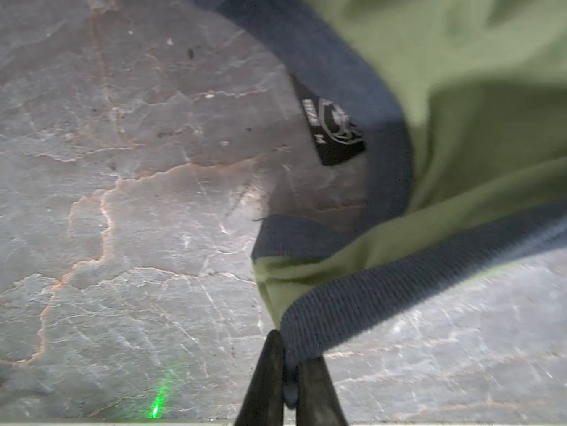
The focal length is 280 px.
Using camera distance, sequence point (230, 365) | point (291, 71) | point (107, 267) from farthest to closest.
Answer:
point (230, 365)
point (107, 267)
point (291, 71)

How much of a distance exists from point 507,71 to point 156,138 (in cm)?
14.0

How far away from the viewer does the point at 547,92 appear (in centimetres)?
9.7

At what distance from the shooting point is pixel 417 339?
0.165 m

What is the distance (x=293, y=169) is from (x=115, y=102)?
0.079 m

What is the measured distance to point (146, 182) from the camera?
13.3 cm

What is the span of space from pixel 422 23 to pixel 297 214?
0.085 m

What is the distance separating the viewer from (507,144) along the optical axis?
0.344 feet

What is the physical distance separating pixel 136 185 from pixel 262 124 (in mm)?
66

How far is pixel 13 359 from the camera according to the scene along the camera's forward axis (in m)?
0.200

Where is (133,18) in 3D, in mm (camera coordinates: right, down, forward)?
(-56, -68, 103)

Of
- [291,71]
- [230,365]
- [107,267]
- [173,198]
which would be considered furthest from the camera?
[230,365]

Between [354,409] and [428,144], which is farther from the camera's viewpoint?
[354,409]

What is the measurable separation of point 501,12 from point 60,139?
0.180 m

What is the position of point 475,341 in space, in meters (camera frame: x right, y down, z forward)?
(0.109, 0.067, 0.163)

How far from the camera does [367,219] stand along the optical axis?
0.424 feet

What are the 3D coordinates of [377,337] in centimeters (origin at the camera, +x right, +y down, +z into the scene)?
(5.5, 6.7, 16.7)

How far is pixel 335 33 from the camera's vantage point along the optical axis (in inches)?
3.81

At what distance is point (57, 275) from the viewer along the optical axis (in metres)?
0.163

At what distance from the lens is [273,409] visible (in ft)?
0.216

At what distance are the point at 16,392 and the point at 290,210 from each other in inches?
9.54

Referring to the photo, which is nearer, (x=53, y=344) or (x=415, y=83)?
(x=415, y=83)
